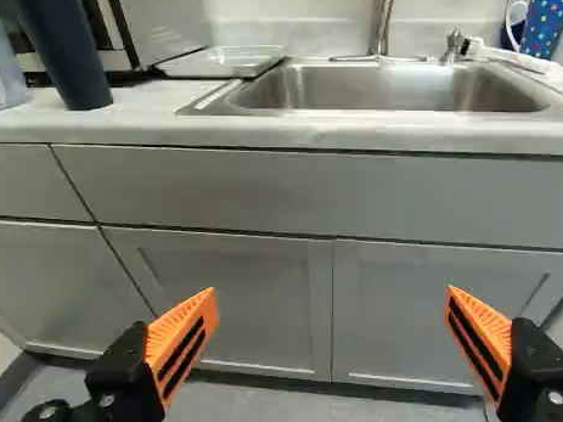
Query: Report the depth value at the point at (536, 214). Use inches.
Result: ~15.1 inches
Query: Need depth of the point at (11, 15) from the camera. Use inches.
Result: ~24.2 inches
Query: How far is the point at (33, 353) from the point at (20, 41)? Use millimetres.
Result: ~977 millimetres
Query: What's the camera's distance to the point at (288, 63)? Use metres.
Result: ~0.805 metres
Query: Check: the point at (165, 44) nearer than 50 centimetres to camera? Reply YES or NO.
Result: NO
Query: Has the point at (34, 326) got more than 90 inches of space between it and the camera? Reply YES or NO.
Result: NO
